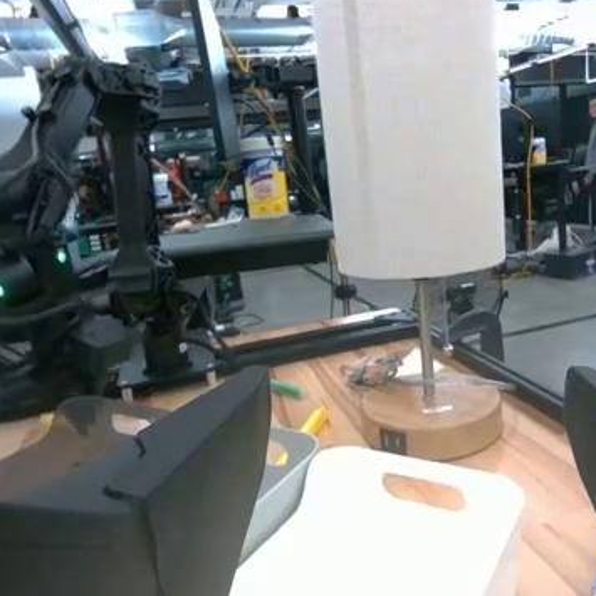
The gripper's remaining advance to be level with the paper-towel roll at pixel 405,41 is 13.0 inches.
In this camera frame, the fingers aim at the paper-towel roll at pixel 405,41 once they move up.
